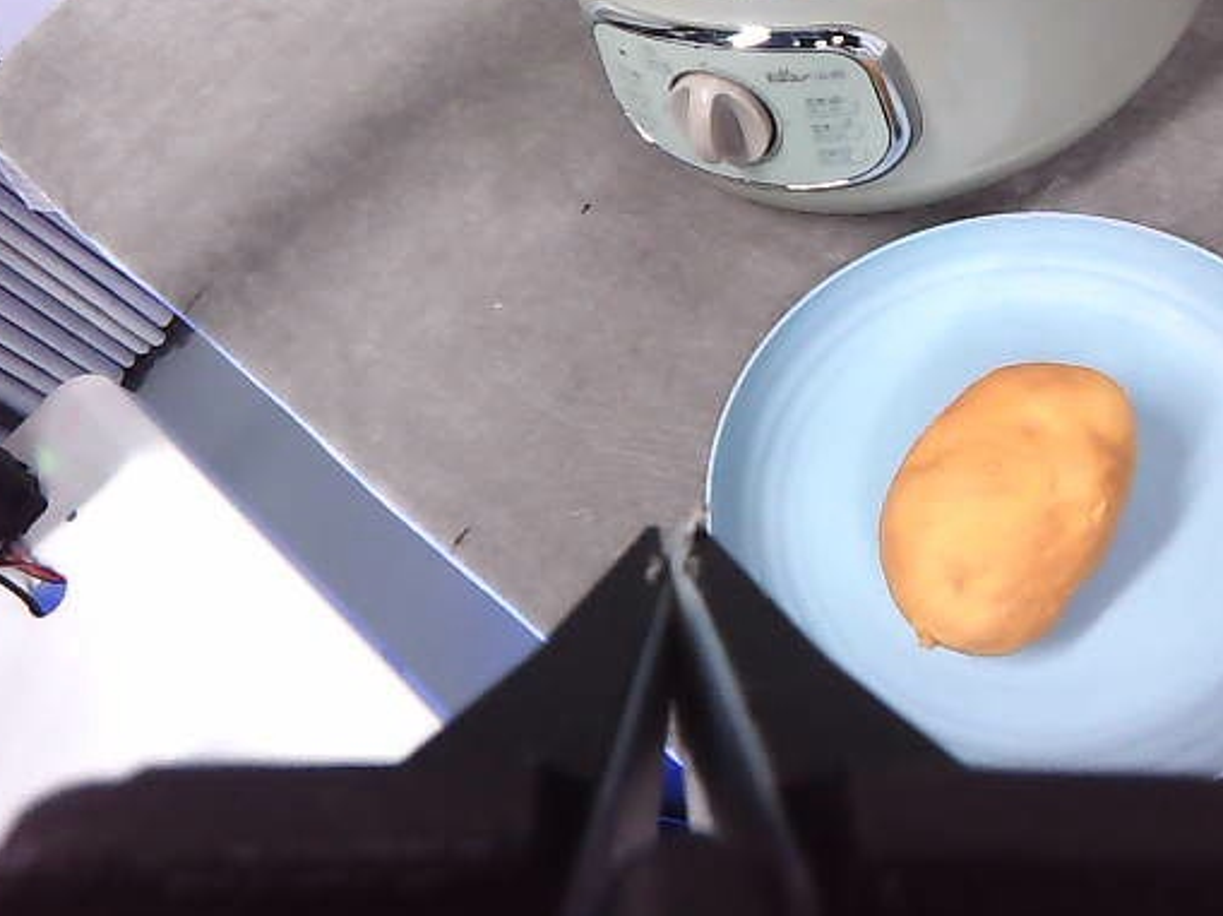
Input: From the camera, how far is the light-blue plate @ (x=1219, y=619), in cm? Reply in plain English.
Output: From where the picture was taken, the light-blue plate @ (x=1219, y=619) is about 32.0 cm away.
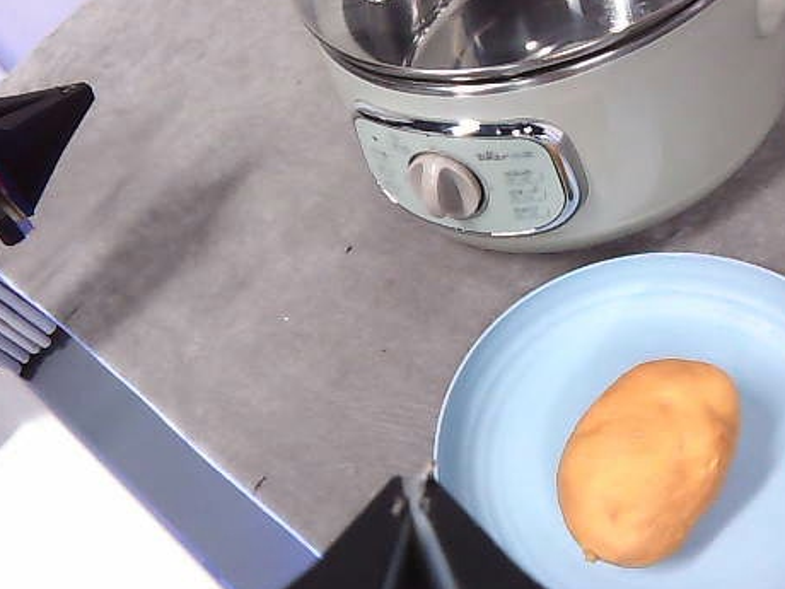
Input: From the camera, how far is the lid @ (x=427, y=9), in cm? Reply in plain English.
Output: From where the picture was taken, the lid @ (x=427, y=9) is about 44.5 cm away.
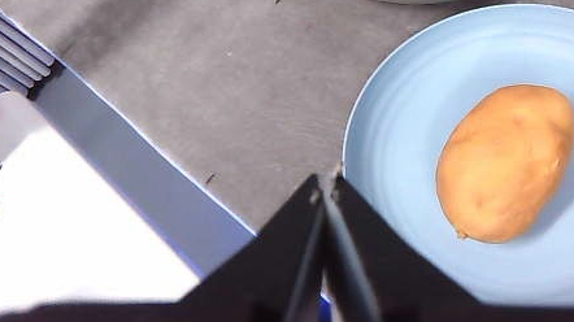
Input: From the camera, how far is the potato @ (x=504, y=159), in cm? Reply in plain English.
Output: From where the picture was taken, the potato @ (x=504, y=159) is about 30.2 cm away.
